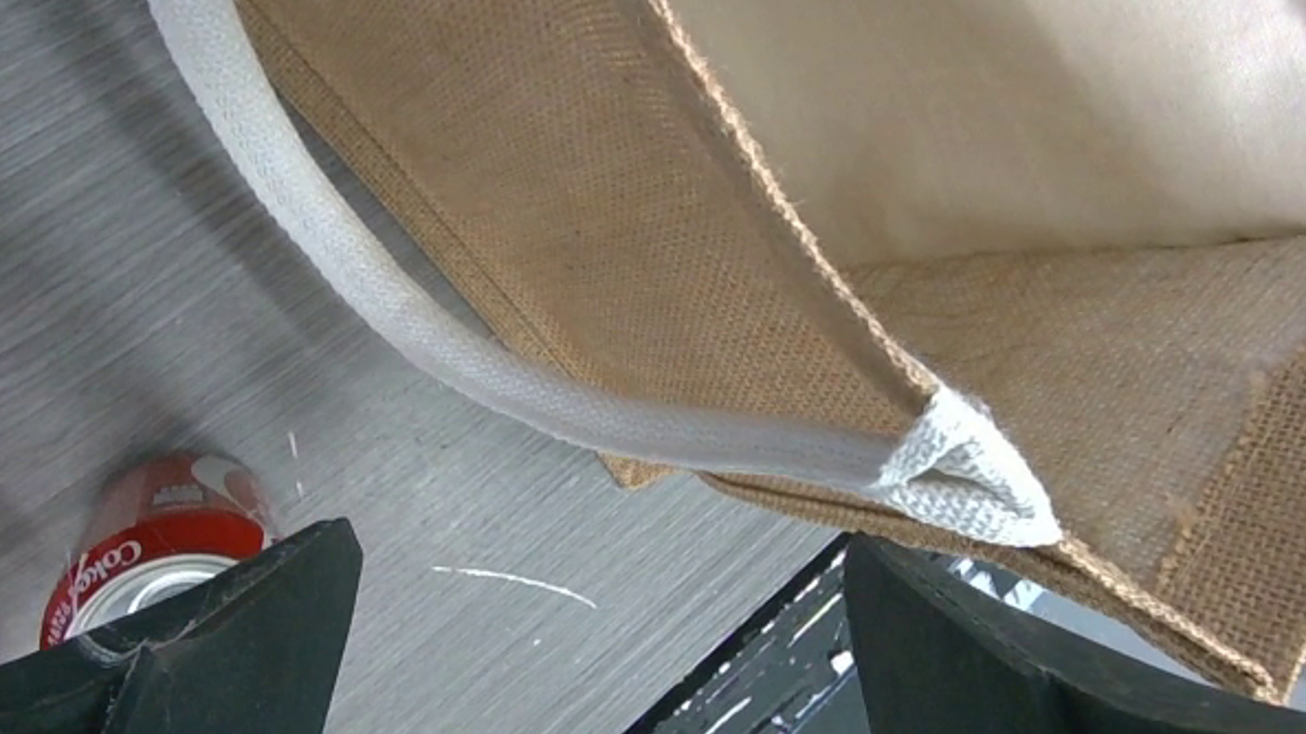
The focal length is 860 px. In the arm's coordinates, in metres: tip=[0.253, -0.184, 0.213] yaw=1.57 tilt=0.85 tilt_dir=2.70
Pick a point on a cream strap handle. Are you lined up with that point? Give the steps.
Cream strap handle: at (955, 473)
Going straight down, the gripper lands at: (372, 420)
Offset right in the picture ≈ 0.043 m
Offset up in the picture ≈ 0.015 m, after correcting for the viewing angle (in raw pixels, the point is below the landing spot)
Picture right, in the arm's axes = (cos(yaw), sin(yaw)) = (cos(1.57), sin(1.57)) = (0.001, 1.000)
Picture up, in the arm's axes = (-sin(yaw), cos(yaw)) = (-1.000, 0.001)
Move = offset right × picture right + offset up × picture up = 0.043 × (0.001, 1.000) + 0.015 × (-1.000, 0.001) = (-0.015, 0.043) m
New position = tip + move = (0.253, -0.184) + (-0.015, 0.043) = (0.238, -0.141) m
Length of the move = √((-0.015)² + 0.043²) = 0.046 m
Lined up (within 0.02 m)? 0.046 ≥ 0.02, so no
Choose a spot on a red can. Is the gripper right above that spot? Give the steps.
Red can: at (179, 517)
Going straight down, the gripper lands at: (372, 420)
Offset right in the picture ≈ -0.067 m
Offset up in the picture ≈ -0.012 m
Picture right, in the arm's axes = (cos(yaw), sin(yaw)) = (cos(1.57), sin(1.57)) = (0.001, 1.000)
Picture up, in the arm's axes = (-sin(yaw), cos(yaw)) = (-1.000, 0.001)
Move = offset right × picture right + offset up × picture up = -0.067 × (0.001, 1.000) + (-0.012) × (-1.000, 0.001) = (0.012, -0.067) m
New position = tip + move = (0.253, -0.184) + (0.012, -0.067) = (0.265, -0.251) m
Length of the move = √(0.012² + (-0.067)²) = 0.068 m
Lined up (within 0.02 m)? 0.068 ≥ 0.02, so no
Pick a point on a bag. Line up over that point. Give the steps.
Bag: at (898, 225)
Going straight down, the gripper lands at: (372, 420)
Offset right in the picture ≈ 0.186 m
Offset up in the picture ≈ 0.077 m
Picture right, in the arm's axes = (cos(yaw), sin(yaw)) = (cos(1.57), sin(1.57)) = (0.001, 1.000)
Picture up, in the arm's axes = (-sin(yaw), cos(yaw)) = (-1.000, 0.001)
Move = offset right × picture right + offset up × picture up = 0.186 × (0.001, 1.000) + 0.077 × (-1.000, 0.001) = (-0.077, 0.186) m
New position = tip + move = (0.253, -0.184) + (-0.077, 0.186) = (0.176, 0.002) m
Length of the move = √((-0.077)² + 0.186²) = 0.201 m
Lined up already (within 0.02 m)? 0.201 ≥ 0.02, so no
